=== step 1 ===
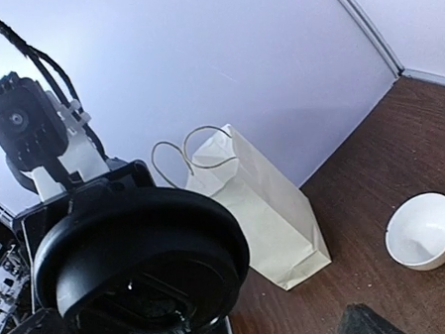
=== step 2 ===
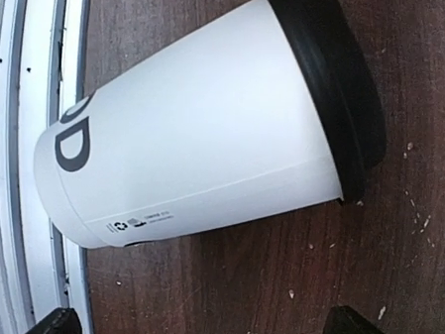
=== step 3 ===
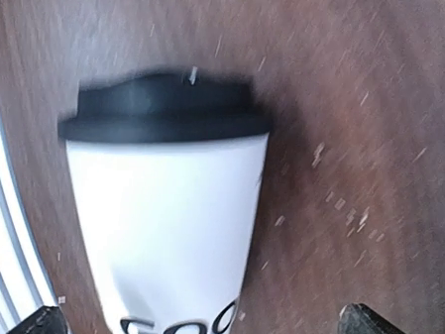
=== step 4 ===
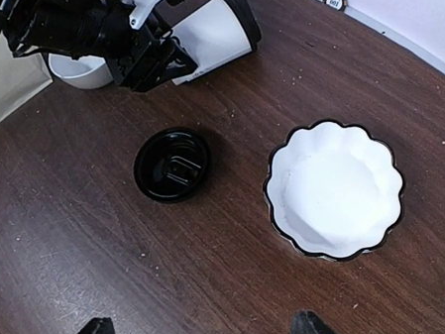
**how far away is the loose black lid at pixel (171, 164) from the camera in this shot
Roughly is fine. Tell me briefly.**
About 15 inches from the camera.

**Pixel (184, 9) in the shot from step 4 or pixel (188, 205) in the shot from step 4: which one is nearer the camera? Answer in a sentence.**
The closer one is pixel (188, 205) in the shot from step 4.

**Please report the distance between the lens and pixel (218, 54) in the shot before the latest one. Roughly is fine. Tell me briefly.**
Roughly 7 inches.

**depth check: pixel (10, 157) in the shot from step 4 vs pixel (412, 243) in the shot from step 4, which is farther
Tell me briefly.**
Farther: pixel (10, 157) in the shot from step 4

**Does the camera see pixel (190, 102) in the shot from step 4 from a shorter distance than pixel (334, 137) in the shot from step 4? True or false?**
false

